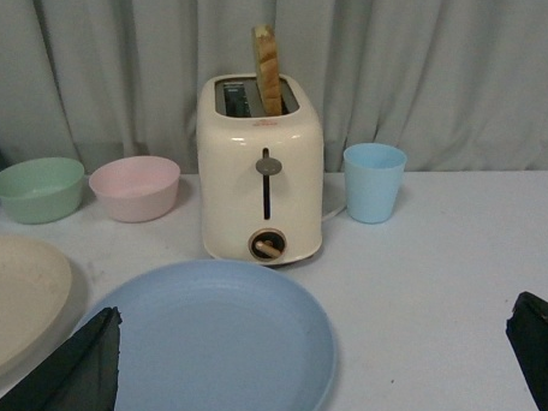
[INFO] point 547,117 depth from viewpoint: 27 in.
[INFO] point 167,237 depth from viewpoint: 23 in.
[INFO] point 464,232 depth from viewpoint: 24 in.
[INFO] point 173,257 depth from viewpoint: 22 in.
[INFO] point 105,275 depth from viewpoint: 21 in.
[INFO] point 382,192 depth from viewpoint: 23 in.
